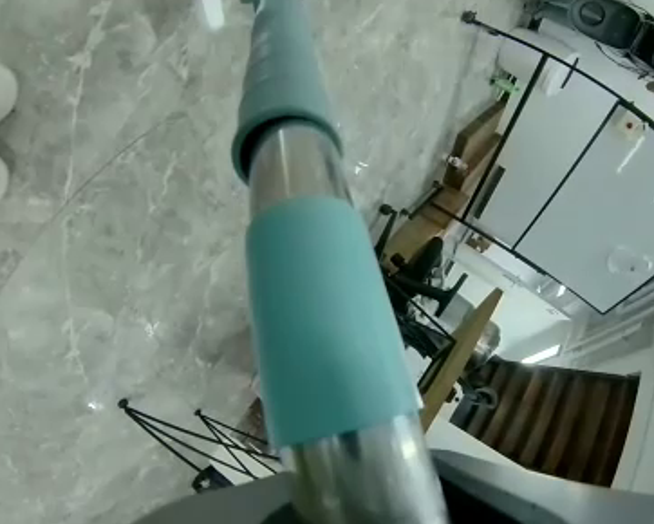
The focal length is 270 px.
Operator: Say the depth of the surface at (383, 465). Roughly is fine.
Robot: 57 mm from the camera.
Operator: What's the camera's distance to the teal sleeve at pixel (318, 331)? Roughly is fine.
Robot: That's 75 mm.
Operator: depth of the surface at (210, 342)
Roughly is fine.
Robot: Looks like 979 mm.
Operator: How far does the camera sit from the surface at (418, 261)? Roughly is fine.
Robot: The depth is 1361 mm.
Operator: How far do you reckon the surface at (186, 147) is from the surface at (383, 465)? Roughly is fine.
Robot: Just about 692 mm.
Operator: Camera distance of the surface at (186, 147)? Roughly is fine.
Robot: Estimated at 591 mm.
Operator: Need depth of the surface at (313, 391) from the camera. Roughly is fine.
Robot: 68 mm.
